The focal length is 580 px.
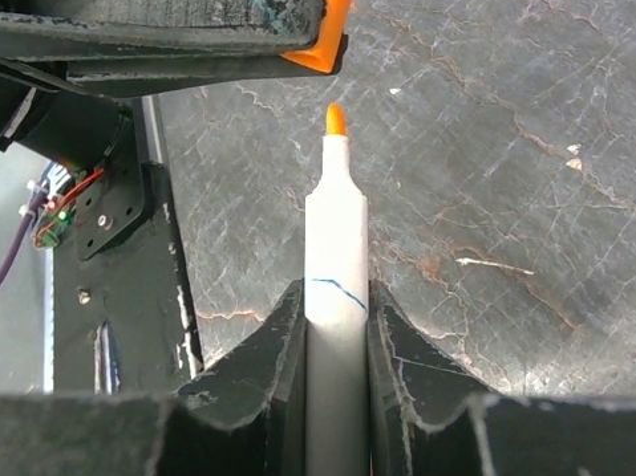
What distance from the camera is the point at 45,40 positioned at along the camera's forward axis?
12.7 cm

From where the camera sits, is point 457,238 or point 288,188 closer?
point 457,238

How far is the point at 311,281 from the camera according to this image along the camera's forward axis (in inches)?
4.56

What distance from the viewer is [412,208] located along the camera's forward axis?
0.880ft

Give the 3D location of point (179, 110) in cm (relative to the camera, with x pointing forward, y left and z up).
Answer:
(42.5, 10.1, 9.4)

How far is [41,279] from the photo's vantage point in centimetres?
44.1

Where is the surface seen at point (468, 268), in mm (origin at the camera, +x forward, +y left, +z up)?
(240, -64, -13)

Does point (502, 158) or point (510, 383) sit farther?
point (502, 158)

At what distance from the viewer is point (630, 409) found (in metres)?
0.033

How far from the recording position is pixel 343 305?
113 mm

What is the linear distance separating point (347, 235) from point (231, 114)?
28.6 cm

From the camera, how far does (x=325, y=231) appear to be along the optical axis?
117mm

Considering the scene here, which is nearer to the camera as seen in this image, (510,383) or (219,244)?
(510,383)

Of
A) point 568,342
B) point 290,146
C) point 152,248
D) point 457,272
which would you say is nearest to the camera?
point 568,342

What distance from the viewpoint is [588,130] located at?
0.230 m

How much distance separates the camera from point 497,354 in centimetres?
21.9

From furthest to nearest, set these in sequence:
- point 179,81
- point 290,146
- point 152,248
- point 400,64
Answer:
point 152,248 → point 290,146 → point 400,64 → point 179,81

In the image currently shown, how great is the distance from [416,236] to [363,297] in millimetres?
151

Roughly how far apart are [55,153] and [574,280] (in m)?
0.358

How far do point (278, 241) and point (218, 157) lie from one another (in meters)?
0.094

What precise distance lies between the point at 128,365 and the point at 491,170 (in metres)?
0.236

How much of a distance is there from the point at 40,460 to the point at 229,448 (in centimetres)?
1.5

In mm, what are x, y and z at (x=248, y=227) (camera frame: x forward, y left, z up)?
(331, 39, 6)
